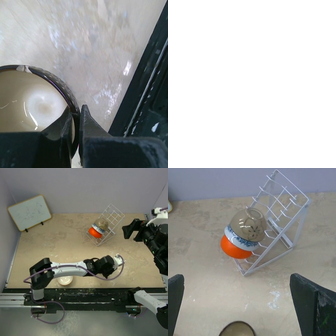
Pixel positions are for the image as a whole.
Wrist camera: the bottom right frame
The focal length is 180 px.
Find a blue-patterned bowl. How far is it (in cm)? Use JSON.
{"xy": [241, 242], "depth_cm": 51.1}
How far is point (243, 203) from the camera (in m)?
0.767
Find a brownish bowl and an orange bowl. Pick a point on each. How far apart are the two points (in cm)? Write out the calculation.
Brownish bowl: pixel (248, 223), depth ≈ 48.7 cm
Orange bowl: pixel (235, 250), depth ≈ 53.0 cm
Gap in the image plane ≈ 7.8 cm
Depth gap = 53.0 - 48.7 = 4.3 cm
Distance = √(gap in the image plane² + depth gap²) = √(7.8² + 4.3²) = 8.9 cm
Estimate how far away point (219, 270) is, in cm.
65.1
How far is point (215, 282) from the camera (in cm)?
63.4
